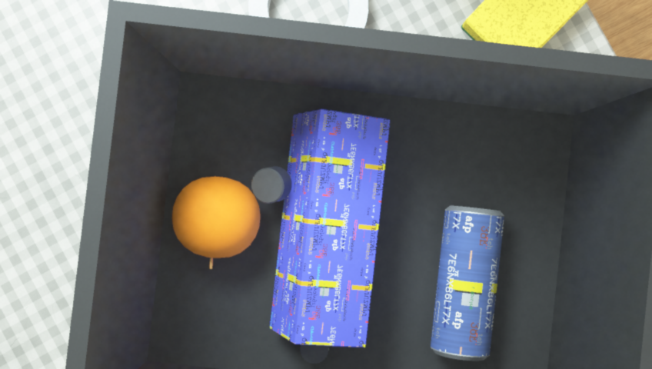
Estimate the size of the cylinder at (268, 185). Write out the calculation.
Actual span ~ 3.5 cm
Edges: (252, 189), (290, 180)
Span in pixels = sqrt((290 - 252)**2 + (189 - 180)**2) = 39 px
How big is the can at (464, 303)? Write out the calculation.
Actual span ~ 13.2 cm
Edges: (459, 359), (475, 208)
Span in pixels = sqrt((475 - 459)**2 + (359 - 208)**2) = 152 px
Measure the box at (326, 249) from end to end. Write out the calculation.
Actual span ~ 19.6 cm
Edges: (316, 344), (342, 112)
Span in pixels = sqrt((342 - 316)**2 + (344 - 112)**2) = 233 px
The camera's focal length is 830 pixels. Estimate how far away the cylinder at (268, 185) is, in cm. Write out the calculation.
Distance from the camera = focal length * actual span / span in pixels = 830 * 3.5 / 39 = 74.5 cm
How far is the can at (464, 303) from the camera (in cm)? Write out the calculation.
Distance from the camera = focal length * actual span / span in pixels = 830 * 13.2 / 152 = 72.1 cm
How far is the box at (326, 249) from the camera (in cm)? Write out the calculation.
Distance from the camera = focal length * actual span / span in pixels = 830 * 19.6 / 233 = 69.8 cm
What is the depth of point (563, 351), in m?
0.73
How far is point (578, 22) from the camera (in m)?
0.79
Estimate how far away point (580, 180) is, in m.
0.74
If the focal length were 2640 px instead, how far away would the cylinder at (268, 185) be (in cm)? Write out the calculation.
Distance from the camera = focal length * actual span / span in pixels = 2640 * 3.5 / 39 = 236.9 cm
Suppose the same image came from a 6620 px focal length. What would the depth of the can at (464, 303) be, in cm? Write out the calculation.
Distance from the camera = focal length * actual span / span in pixels = 6620 * 13.2 / 152 = 574.9 cm
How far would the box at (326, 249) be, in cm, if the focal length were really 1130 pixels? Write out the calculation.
Distance from the camera = focal length * actual span / span in pixels = 1130 * 19.6 / 233 = 95.1 cm
